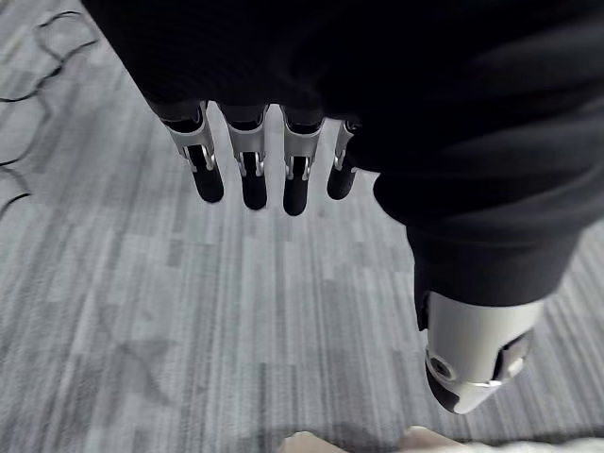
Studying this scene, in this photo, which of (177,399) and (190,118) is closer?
(190,118)

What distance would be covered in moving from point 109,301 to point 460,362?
2.053 feet

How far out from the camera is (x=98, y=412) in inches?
18.15

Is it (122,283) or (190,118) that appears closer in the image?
(190,118)

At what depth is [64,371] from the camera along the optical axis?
0.469 m

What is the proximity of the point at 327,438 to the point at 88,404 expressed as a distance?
0.420 meters

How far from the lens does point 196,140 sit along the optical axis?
0.131 meters

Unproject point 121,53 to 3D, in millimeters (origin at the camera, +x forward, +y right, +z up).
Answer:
(75, -50, 48)

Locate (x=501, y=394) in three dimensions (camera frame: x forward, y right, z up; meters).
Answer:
(0.658, 0.445, -0.370)

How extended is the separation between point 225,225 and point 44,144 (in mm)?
428

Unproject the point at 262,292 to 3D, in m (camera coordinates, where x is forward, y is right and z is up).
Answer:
(0.647, -0.106, -0.129)

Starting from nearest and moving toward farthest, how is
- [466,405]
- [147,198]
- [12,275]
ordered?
1. [466,405]
2. [12,275]
3. [147,198]

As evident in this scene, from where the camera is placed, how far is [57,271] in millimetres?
528

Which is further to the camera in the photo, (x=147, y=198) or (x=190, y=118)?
(x=147, y=198)

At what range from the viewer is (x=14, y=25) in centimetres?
76.4

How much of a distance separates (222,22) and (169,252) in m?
0.632

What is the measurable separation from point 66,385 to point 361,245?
2.233ft

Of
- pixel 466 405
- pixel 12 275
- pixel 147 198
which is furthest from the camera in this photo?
pixel 147 198

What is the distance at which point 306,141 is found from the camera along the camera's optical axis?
13.8 cm

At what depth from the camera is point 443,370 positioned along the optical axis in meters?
0.089

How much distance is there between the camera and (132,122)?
74.4 cm

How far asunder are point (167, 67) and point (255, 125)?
0.058m

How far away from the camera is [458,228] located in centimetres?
5.8
